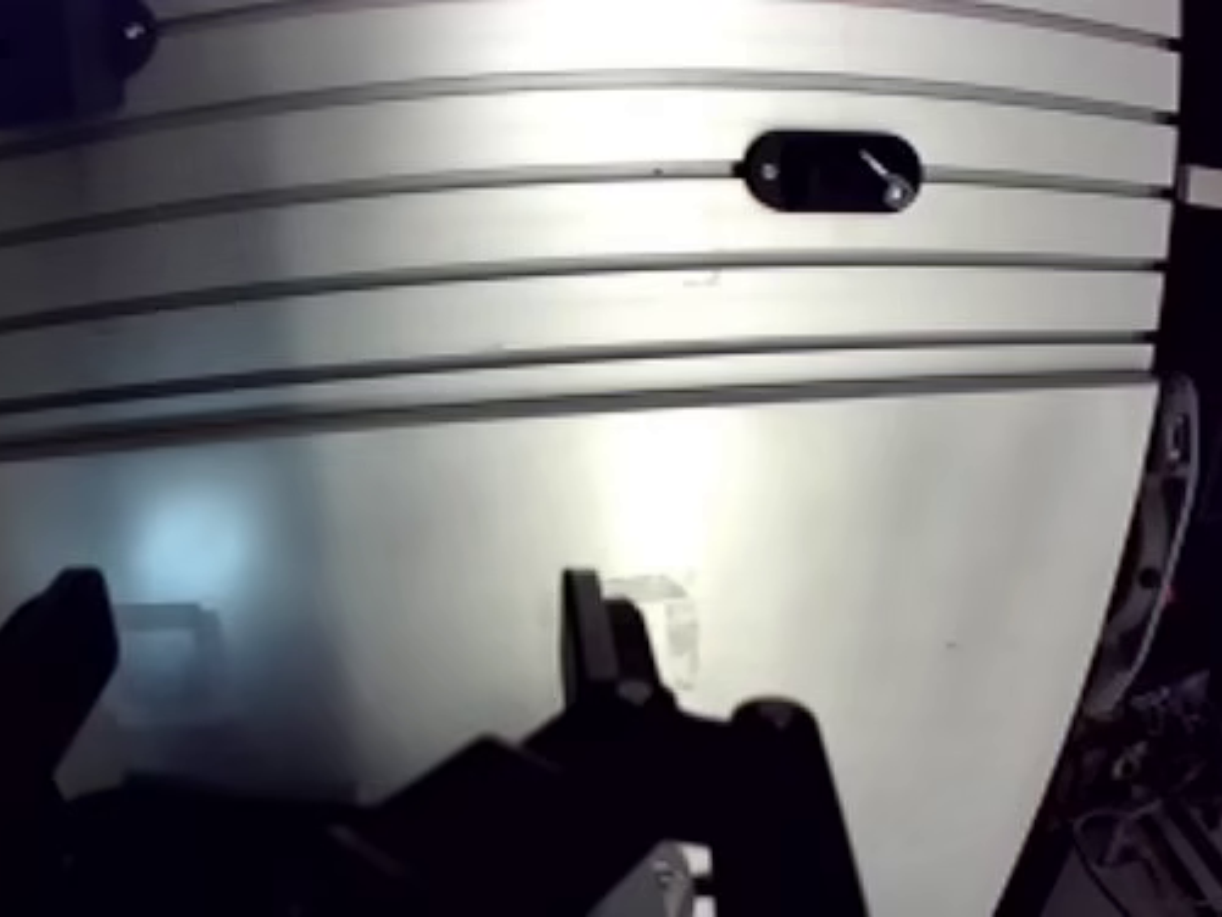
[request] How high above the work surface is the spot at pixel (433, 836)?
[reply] 16.5in
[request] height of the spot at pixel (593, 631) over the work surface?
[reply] 14.6in
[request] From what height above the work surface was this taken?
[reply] 19.3in
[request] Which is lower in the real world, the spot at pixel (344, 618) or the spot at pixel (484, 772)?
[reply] the spot at pixel (344, 618)
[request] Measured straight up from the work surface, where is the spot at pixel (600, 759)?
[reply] 15.9in
